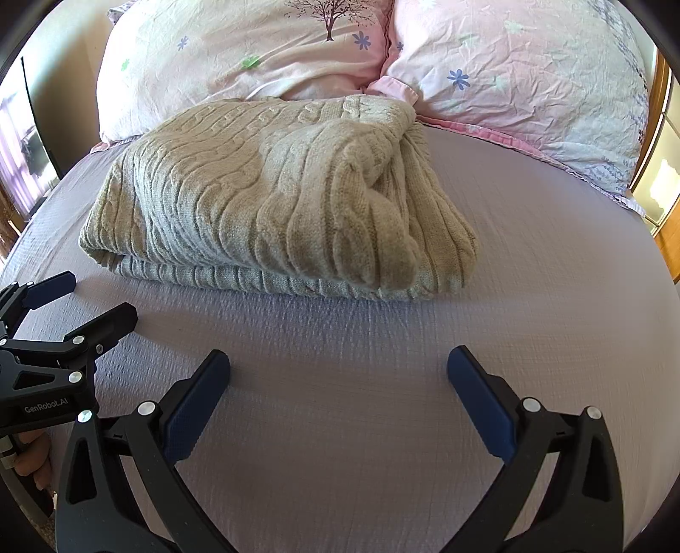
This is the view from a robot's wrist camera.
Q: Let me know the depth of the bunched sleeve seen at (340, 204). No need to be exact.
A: Along the camera's viewing axis, the bunched sleeve seen at (340, 204) is 3 inches out.
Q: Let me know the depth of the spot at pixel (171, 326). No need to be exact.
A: Along the camera's viewing axis, the spot at pixel (171, 326) is 5 inches out.
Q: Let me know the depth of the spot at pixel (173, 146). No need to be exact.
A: Along the camera's viewing axis, the spot at pixel (173, 146) is 4 inches out.
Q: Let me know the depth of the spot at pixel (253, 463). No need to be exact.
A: Along the camera's viewing axis, the spot at pixel (253, 463) is 3 inches out.
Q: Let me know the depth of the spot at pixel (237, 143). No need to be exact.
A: Along the camera's viewing axis, the spot at pixel (237, 143) is 5 inches out.
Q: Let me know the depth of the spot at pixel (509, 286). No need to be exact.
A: Along the camera's viewing axis, the spot at pixel (509, 286) is 5 inches out.
